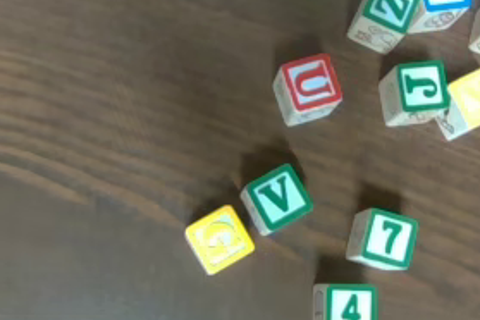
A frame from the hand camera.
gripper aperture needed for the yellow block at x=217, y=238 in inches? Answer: 1.2 in, roughly.
